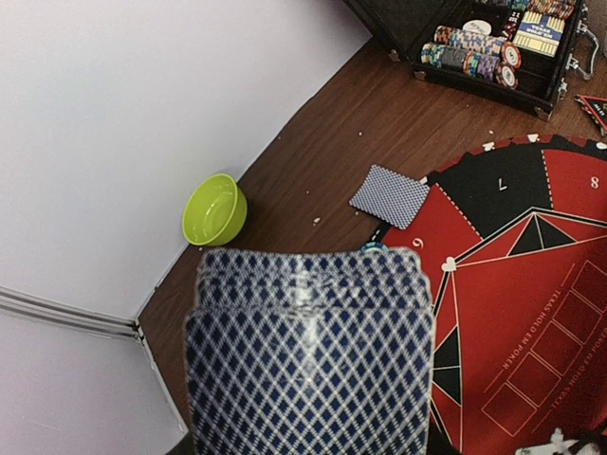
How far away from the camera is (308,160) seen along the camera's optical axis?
456 mm

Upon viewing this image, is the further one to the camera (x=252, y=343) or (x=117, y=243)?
(x=117, y=243)

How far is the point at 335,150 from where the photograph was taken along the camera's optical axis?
1.443ft

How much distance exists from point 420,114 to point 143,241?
470 millimetres

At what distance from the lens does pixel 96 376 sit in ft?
1.34

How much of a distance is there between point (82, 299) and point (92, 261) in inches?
3.50

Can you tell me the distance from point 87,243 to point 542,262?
60.6 centimetres

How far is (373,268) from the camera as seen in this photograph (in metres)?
0.07

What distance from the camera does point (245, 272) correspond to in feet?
0.23

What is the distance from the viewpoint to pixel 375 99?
0.44 metres

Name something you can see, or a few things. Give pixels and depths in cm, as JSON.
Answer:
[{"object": "green bowl", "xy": [214, 209], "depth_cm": 49.2}]

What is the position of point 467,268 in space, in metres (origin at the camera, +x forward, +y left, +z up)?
(0.302, -0.159, -0.033)

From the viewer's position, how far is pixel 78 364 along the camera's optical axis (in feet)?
1.31

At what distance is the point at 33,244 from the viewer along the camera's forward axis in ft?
1.16

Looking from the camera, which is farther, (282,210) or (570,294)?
(282,210)

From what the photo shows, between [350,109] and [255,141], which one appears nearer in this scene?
[350,109]

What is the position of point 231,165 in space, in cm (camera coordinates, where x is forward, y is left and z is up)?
(50.2, 13.2, 11.7)

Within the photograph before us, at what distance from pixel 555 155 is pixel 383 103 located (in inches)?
9.72
